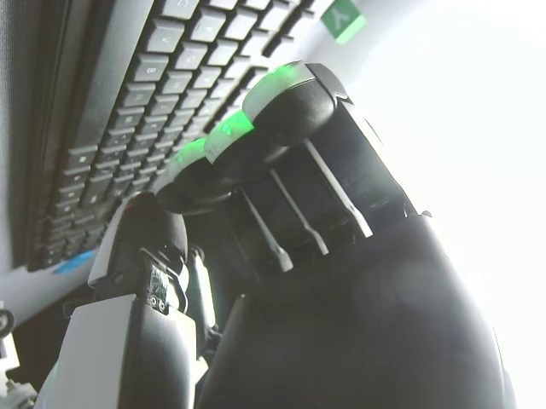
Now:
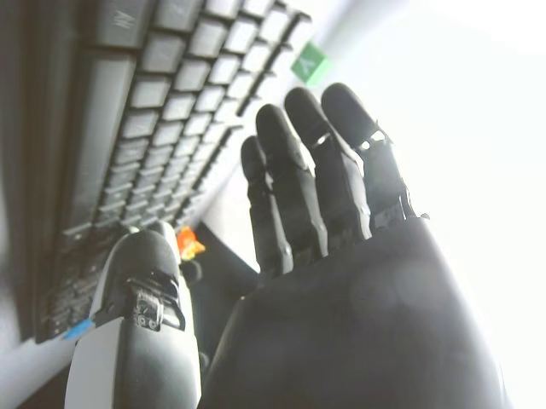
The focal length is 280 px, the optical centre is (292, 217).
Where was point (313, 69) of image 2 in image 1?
[346, 24]
